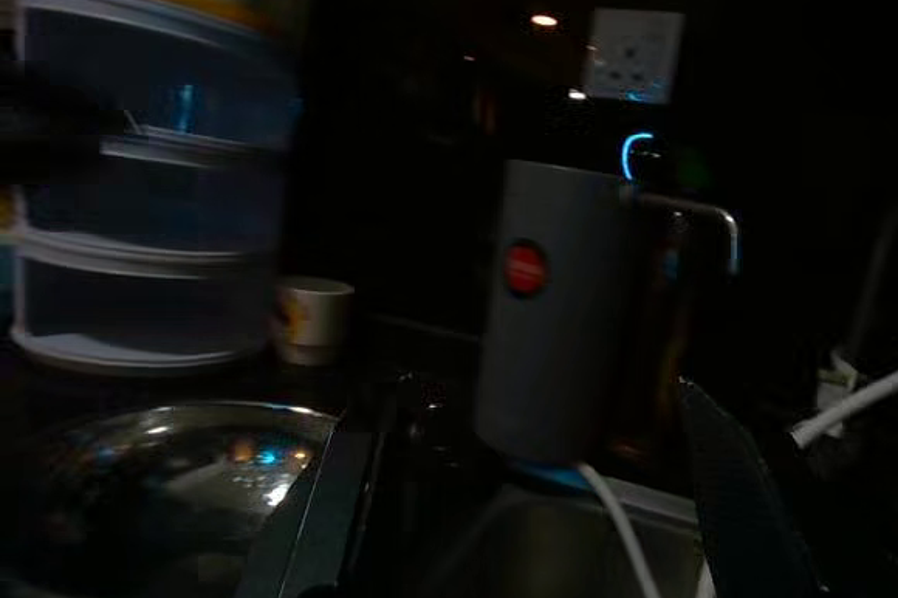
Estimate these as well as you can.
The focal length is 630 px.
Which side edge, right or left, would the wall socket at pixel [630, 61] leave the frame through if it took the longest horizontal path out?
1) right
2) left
2)
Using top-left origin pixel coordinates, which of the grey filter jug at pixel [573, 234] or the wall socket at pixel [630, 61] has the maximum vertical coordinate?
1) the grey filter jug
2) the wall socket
1)
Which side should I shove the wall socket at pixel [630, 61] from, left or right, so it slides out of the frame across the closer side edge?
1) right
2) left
2)
